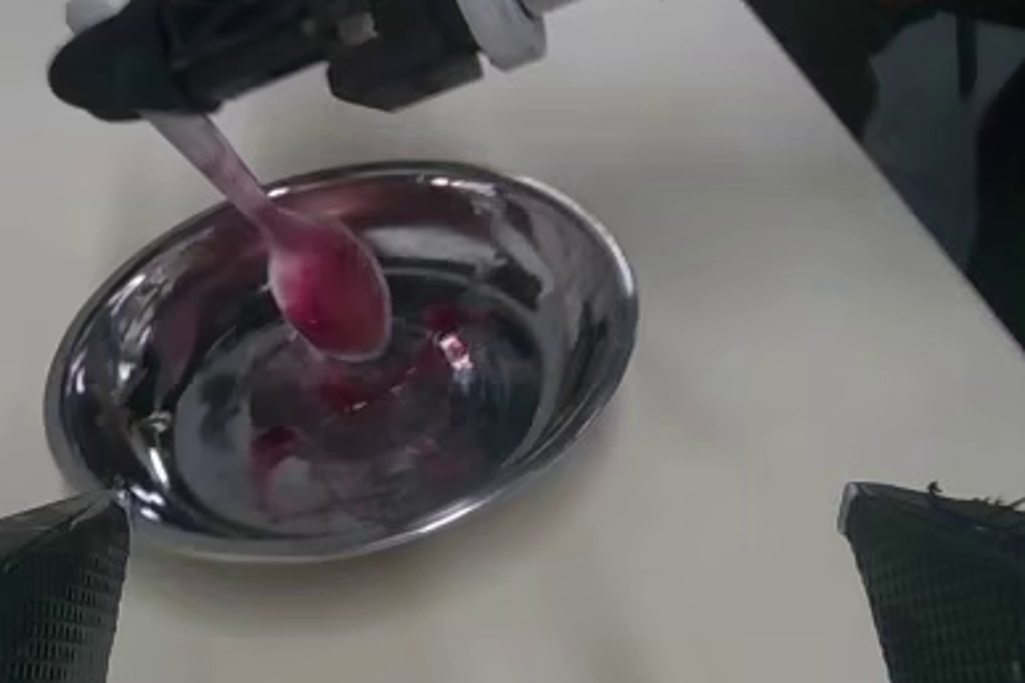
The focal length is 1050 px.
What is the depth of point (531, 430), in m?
0.224
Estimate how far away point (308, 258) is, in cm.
24.1
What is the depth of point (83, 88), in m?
0.255
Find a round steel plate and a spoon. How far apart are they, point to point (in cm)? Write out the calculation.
Round steel plate: pixel (591, 292), depth ≈ 23.6 cm
Spoon: pixel (319, 281), depth ≈ 24.2 cm
Gap across the image ≈ 6.2 cm
Depth gap = 24.2 − 23.6 = 0.6 cm
Total distance = √(gap across the image² + depth gap²) = √(6.2² + 0.6²) = 6.2 cm
